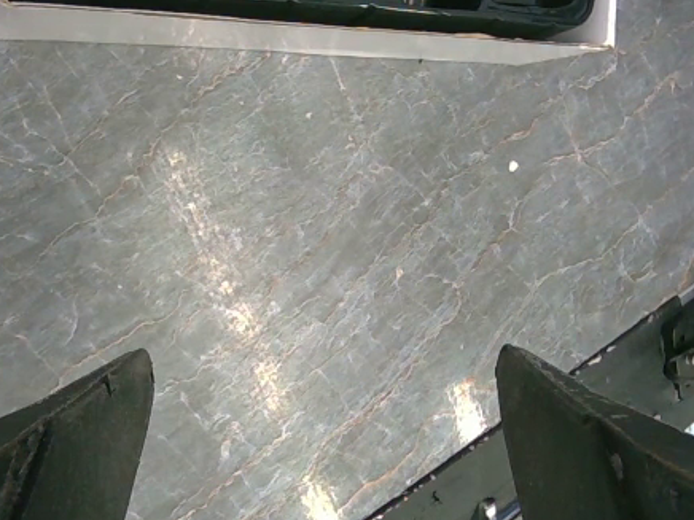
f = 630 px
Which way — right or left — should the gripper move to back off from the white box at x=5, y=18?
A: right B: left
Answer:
A
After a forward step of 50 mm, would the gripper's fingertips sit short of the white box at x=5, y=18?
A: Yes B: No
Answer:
A
